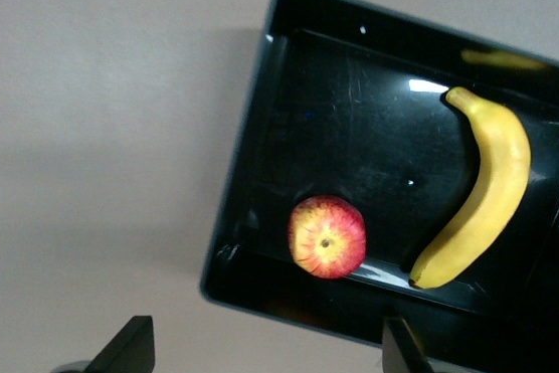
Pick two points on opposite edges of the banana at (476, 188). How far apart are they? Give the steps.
Physical size ≈ 15.5 cm
Edges: (460, 272), (494, 103)
Size in pixels = √((494 − 460)² + (272 − 103)²) = 172 px
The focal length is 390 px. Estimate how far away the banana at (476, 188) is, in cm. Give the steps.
Depth = focal length × physical size ÷ size in pixels = 390 × 15.5 ÷ 172 = 35.1 cm
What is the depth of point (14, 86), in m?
0.38
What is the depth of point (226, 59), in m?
0.36
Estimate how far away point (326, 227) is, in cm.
32.8
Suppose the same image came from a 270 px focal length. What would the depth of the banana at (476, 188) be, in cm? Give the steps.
Depth = focal length × physical size ÷ size in pixels = 270 × 15.5 ÷ 172 = 24.3 cm
